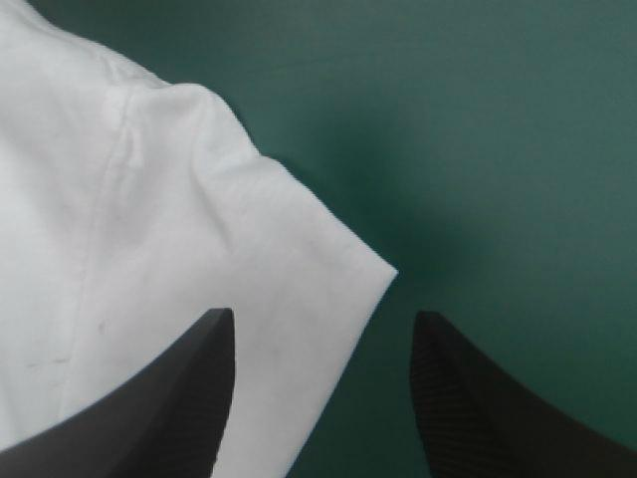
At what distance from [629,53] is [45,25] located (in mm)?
191

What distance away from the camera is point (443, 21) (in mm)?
162

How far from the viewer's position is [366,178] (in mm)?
170

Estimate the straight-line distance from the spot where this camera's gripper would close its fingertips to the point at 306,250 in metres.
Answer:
0.055

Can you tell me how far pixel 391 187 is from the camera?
0.169 meters

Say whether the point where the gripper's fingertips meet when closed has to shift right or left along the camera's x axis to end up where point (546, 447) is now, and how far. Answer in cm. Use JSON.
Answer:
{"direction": "right", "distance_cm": 3.0}

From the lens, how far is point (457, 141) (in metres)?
0.166

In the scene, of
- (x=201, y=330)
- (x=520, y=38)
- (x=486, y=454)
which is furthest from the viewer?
(x=520, y=38)

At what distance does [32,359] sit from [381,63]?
0.164m

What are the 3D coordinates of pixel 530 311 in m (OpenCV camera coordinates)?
(0.073, 0.033, 0.170)

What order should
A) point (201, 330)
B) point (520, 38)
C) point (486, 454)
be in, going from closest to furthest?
point (486, 454)
point (201, 330)
point (520, 38)

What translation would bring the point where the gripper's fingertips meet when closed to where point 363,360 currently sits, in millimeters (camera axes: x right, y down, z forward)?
(15, 20, 56)

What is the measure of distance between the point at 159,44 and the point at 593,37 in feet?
0.468

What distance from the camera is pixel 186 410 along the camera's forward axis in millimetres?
84

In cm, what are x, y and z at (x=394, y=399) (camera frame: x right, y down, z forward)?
(2.8, 6.7, 17.9)

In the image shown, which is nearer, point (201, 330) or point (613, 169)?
point (201, 330)

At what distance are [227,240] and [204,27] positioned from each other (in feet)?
0.241

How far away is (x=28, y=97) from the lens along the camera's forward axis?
167 mm

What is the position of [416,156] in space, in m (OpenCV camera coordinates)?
(0.034, -0.020, 0.168)

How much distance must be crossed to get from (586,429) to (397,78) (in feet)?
0.397

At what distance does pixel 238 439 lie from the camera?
0.183 metres

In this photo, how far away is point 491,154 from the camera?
0.543ft

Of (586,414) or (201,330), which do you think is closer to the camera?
(201,330)

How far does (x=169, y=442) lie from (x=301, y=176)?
10.9 cm

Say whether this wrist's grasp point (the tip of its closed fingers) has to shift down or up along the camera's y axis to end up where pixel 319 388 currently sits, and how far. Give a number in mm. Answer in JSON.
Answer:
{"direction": "down", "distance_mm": 30}

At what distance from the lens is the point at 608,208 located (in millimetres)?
164
